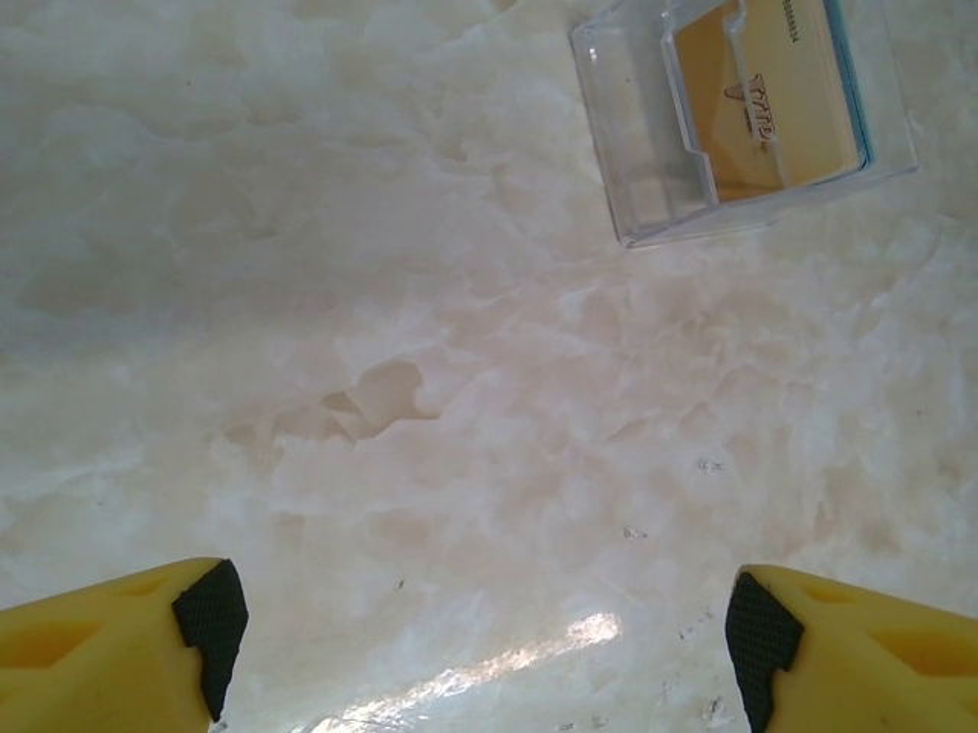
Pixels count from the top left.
Question: how far ahead of the gripper tips is the credit cards located at (764, 106) along its axis
Use mm. Use a full sentence.
Answer: Moving straight along its axis, the tool tip reaches the level of the credit cards located at (764, 106) after 208 mm.

Question: Estimate how far the credit cards located at (764, 106) sits to the left or right of the gripper tips. Use mm. Use a full sentence.
Answer: The off-center distance of the credit cards located at (764, 106) from the gripper centerline is 119 mm right.

Question: In the wrist cam view, is the credit cards located at (764, 106) up or down from where the gripper points, and by how much? Use mm. Use a full sentence.
Answer: In the eye-in-hand camera, the up/down gap between the gripper's aim and the credit cards located at (764, 106) is 62 mm up.

